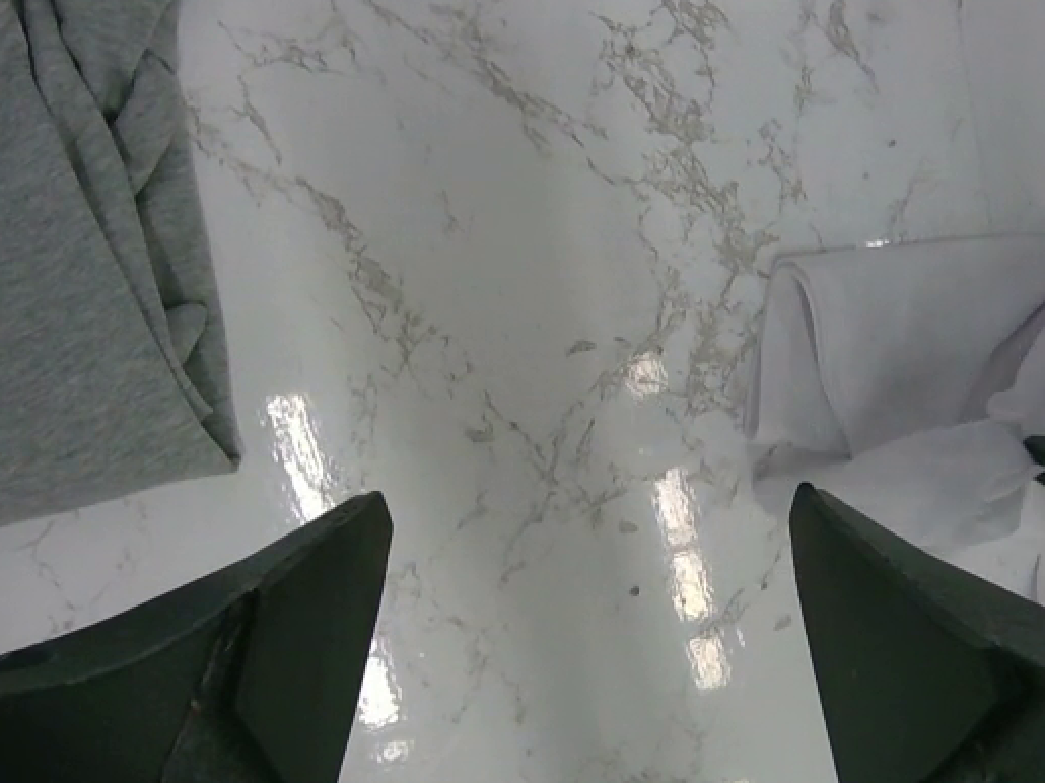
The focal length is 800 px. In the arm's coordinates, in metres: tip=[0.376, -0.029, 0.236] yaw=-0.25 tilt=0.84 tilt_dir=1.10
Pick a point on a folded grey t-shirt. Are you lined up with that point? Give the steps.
Folded grey t-shirt: pixel (55, 268)
Spot straight below the gripper: (476, 421)
Gap right in the picture ≈ -0.154 m
Gap up in the picture ≈ 0.062 m
Picture right, in the arm's axes = (cos(yaw), sin(yaw)) = (cos(-0.25), sin(-0.25)) = (0.969, -0.247)
Picture up, in the arm's axes = (-sin(yaw), cos(yaw)) = (0.247, 0.969)
Move = gap right * picture right + gap up * picture up = -0.154 * (0.969, -0.247) + 0.062 * (0.247, 0.969) = (-0.134, 0.098) m
New position = tip + move = (0.376, -0.029) + (-0.134, 0.098) = (0.242, 0.069) m
Length of the move = sqrt((-0.134)^2 + 0.098^2) = 0.166 m
Lined up (within 0.02 m)? 0.166 >= 0.02, so no
